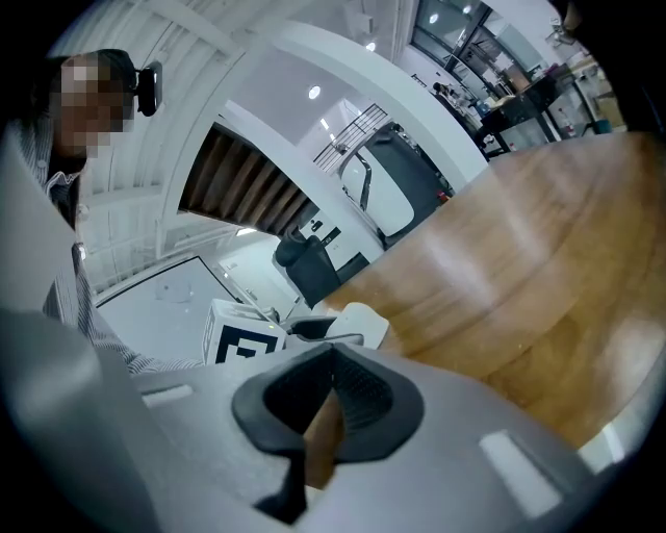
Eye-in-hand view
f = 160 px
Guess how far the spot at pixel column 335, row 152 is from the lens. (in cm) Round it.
Roughly 556 centimetres
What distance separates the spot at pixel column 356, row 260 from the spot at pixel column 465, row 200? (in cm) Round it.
Roughly 170 centimetres
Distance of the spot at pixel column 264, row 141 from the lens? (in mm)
Roughly 1191 millimetres
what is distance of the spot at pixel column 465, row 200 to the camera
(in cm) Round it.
Roughly 38 centimetres
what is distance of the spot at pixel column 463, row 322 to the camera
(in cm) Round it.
Roughly 16 centimetres
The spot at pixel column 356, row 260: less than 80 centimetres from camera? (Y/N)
N
